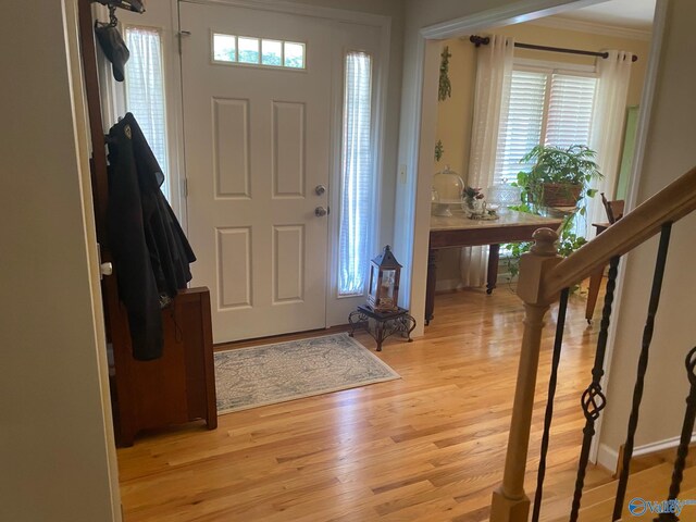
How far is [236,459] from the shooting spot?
2354mm

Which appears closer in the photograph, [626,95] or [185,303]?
[185,303]

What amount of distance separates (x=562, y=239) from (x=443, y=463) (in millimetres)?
3280

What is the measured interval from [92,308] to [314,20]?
2.68 m

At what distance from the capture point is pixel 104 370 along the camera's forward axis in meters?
1.48

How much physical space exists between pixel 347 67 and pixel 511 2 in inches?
47.6

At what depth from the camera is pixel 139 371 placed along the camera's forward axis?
2389mm

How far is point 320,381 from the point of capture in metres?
3.10

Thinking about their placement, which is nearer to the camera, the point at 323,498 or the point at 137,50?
the point at 323,498

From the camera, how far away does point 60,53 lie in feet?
3.65

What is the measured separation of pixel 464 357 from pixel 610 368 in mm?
1352

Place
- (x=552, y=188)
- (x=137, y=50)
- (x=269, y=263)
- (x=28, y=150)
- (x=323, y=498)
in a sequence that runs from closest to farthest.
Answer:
(x=28, y=150) < (x=323, y=498) < (x=137, y=50) < (x=269, y=263) < (x=552, y=188)

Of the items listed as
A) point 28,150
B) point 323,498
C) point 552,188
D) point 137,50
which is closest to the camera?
point 28,150

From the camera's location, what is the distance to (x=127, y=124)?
2.17 m

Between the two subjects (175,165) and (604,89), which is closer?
(175,165)

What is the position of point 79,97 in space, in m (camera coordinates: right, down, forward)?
(-0.70, -0.43, 1.38)

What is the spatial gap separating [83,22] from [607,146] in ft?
16.7

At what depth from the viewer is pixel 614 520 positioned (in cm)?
133

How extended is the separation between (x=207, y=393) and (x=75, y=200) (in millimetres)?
1554

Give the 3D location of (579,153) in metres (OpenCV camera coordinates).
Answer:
(2.21, -1.03, 5.05)

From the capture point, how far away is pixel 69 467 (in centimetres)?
130

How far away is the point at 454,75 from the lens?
4.63m

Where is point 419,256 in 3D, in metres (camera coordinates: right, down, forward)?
(0.51, -0.03, 3.74)
